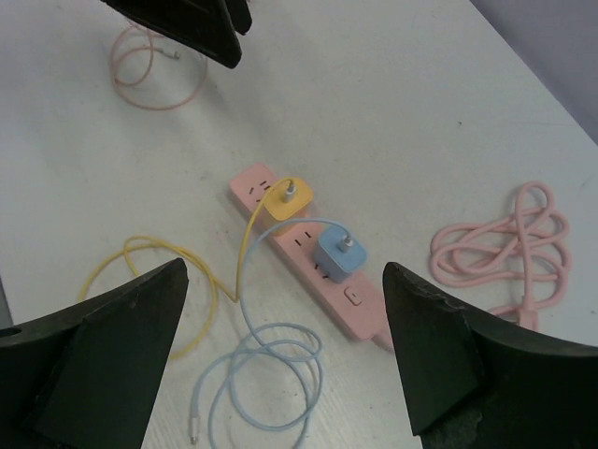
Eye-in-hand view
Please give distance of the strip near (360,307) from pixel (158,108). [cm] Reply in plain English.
Measured in 3D, the distance from the strip near (360,307) to pixel (158,108) is 31.3 centimetres.
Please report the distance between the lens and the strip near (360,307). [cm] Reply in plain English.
Relative to the camera, the strip near (360,307) sits at a depth of 33.4 centimetres.
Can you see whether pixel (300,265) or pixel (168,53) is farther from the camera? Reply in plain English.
Of pixel (300,265) and pixel (168,53), the one with the larger depth is pixel (168,53).
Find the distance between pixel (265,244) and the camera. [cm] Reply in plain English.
The distance from the camera to pixel (265,244) is 37.3 centimetres.
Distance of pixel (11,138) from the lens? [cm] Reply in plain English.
Pixel (11,138) lies at roughly 37.8 centimetres from the camera.
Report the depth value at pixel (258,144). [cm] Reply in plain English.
Looking through the camera, pixel (258,144) is about 41.7 centimetres away.
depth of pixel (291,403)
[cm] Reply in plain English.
The z-distance from the camera to pixel (291,403) is 32.1 centimetres.
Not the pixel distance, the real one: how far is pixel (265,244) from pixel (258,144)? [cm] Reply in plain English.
Measured in 3D, the distance from pixel (265,244) to pixel (258,144) is 12.1 centimetres.
